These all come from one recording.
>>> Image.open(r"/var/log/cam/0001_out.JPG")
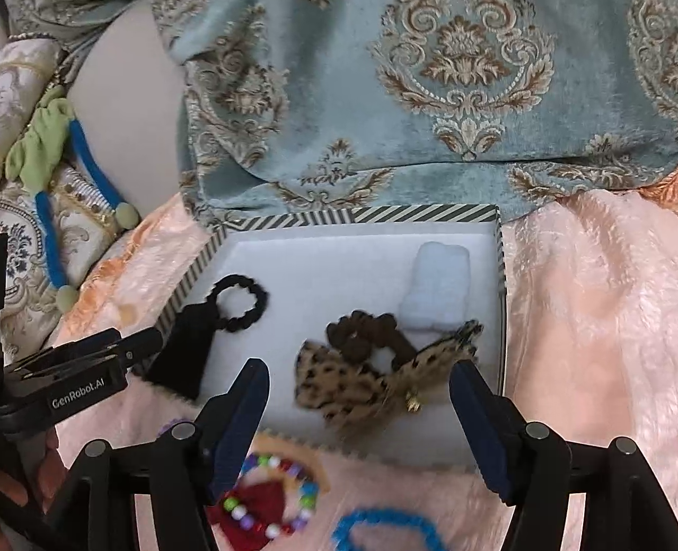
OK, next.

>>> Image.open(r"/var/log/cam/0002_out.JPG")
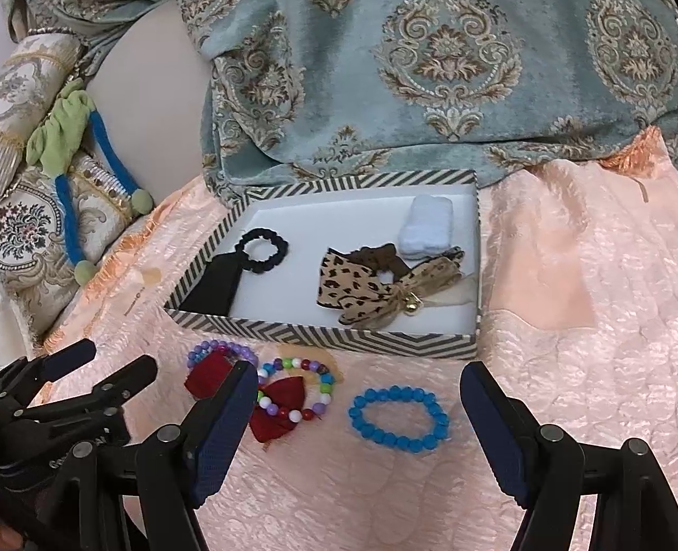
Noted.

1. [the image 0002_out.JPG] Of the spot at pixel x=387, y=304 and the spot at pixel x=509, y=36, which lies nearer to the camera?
The spot at pixel x=387, y=304.
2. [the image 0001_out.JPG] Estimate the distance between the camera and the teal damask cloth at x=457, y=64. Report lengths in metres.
0.297 meters.
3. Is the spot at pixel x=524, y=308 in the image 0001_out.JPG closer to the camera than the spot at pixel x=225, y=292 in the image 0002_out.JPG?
Yes.
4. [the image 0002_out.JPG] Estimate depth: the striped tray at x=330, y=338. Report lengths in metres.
0.259 meters.
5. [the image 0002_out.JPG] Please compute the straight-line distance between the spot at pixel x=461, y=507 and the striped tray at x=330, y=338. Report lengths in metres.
0.161 meters.
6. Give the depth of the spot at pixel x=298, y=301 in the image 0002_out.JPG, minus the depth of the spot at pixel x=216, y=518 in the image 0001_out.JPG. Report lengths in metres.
0.161 meters.
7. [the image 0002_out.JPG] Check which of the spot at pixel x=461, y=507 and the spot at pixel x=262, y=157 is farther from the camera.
The spot at pixel x=262, y=157.
